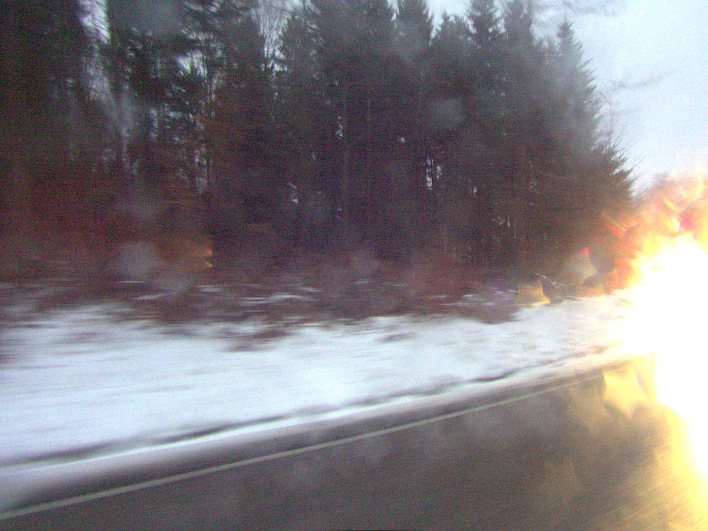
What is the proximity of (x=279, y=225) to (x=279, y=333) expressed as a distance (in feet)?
50.0

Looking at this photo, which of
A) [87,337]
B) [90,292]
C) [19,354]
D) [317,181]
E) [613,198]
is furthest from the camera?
[317,181]

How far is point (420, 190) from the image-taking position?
3646 centimetres

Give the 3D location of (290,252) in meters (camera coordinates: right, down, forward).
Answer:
(-3.32, -0.68, 23.05)

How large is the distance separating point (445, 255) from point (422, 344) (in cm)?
289

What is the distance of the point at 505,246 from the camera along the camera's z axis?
72.4 feet

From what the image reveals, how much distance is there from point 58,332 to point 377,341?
6349 mm

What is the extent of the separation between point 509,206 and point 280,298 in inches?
569

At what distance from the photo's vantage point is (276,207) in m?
21.2

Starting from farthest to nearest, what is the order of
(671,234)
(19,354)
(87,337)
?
1. (671,234)
2. (87,337)
3. (19,354)

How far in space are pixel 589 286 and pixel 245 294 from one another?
14.3 m

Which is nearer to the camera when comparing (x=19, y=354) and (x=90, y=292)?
(x=19, y=354)

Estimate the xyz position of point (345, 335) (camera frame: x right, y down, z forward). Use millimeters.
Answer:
(-191, 1598, 10420)

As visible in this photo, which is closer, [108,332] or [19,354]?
[19,354]

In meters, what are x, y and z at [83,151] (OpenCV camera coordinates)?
(-10.96, -4.42, 18.30)

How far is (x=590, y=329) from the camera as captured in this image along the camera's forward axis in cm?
1132

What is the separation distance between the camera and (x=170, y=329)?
8425 mm

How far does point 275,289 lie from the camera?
12.4 metres

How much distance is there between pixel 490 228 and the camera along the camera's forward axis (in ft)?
71.2

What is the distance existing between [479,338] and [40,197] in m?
21.6

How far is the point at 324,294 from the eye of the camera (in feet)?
41.3

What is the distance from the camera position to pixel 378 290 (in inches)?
543

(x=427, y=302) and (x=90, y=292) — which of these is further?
(x=90, y=292)
